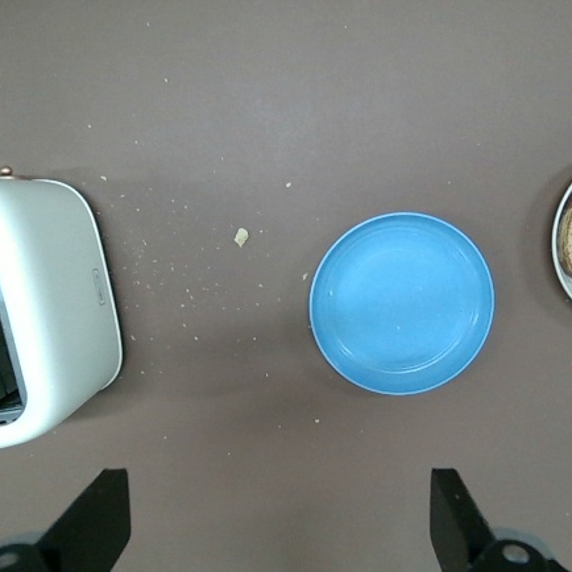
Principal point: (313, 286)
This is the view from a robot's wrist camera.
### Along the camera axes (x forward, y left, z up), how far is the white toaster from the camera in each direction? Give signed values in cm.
(41.7, 21.9, -0.8)

